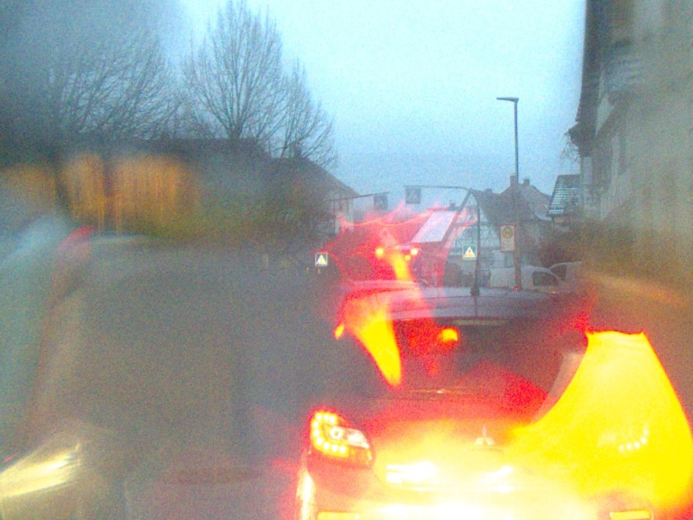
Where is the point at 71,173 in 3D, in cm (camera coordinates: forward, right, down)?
(2703, -606, -183)

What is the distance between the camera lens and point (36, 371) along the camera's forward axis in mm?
8188

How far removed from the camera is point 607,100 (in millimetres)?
29640

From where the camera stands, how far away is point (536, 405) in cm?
484

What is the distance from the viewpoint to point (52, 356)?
25.9 ft

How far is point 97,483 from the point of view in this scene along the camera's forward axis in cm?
951

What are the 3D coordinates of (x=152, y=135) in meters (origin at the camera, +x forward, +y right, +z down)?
(30.71, -4.90, -3.00)

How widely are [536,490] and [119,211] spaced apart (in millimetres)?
24237

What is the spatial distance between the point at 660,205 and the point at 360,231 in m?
52.9

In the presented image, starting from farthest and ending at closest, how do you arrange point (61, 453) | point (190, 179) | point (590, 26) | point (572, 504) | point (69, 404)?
point (190, 179) > point (590, 26) > point (69, 404) > point (61, 453) > point (572, 504)

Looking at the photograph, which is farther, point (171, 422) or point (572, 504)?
point (171, 422)

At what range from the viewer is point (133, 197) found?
34131mm

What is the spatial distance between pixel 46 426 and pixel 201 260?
6976cm

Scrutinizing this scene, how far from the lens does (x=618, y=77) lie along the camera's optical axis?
83.0 ft

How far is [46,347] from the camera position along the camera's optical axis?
25.7 feet

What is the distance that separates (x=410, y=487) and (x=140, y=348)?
67.4 ft

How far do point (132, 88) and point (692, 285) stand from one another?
20.1 meters

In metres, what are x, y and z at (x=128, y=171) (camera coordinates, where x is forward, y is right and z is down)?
(29.98, -5.36, -2.07)

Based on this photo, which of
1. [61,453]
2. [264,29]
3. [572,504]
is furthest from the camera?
[264,29]

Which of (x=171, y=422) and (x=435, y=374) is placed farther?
(x=171, y=422)

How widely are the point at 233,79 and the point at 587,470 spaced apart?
43.4 m

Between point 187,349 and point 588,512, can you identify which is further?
point 187,349

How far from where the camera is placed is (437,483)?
4.84 meters
